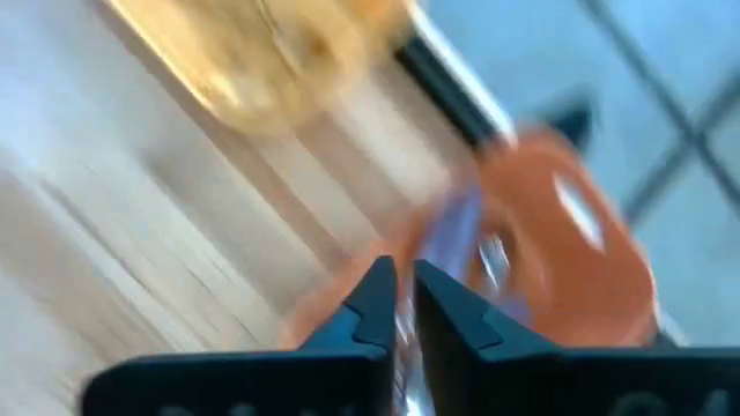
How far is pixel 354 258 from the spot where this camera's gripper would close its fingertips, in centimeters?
15.8

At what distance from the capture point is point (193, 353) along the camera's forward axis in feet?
0.761

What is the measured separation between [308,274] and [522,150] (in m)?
0.159

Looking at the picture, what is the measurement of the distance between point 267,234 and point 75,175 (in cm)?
11.9

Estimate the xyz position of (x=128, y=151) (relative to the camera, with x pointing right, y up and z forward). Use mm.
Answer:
(-156, 35, 234)

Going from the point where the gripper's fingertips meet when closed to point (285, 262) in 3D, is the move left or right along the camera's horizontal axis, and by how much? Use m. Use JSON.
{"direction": "left", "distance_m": 0.073}

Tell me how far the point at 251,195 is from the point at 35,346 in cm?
14.6

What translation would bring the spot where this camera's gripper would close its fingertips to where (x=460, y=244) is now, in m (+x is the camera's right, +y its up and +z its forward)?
(0.046, -0.006, 0.147)

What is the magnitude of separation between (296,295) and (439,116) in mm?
169

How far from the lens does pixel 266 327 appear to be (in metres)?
0.244

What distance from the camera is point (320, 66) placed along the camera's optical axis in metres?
0.260

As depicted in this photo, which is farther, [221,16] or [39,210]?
[221,16]

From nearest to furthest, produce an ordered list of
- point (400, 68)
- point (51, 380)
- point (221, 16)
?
point (51, 380), point (221, 16), point (400, 68)

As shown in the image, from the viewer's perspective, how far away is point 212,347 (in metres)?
0.235

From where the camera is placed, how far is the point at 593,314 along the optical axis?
25.3 centimetres

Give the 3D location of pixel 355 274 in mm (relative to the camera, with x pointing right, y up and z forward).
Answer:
(-15, -46, 262)

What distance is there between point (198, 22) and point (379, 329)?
263mm

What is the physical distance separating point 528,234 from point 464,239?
0.206 ft

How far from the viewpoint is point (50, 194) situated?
8.69 inches

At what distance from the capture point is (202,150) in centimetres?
24.5

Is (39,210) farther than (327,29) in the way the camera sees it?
No

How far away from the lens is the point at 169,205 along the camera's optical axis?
0.777 ft

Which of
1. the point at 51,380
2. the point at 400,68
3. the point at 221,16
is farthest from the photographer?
the point at 400,68

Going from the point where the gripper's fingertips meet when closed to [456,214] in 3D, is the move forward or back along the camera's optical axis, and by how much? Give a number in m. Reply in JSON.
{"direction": "forward", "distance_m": 0.142}

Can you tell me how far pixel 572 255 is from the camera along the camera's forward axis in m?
0.268

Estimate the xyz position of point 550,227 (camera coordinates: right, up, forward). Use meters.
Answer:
(0.124, -0.014, 0.268)

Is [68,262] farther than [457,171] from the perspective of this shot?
No
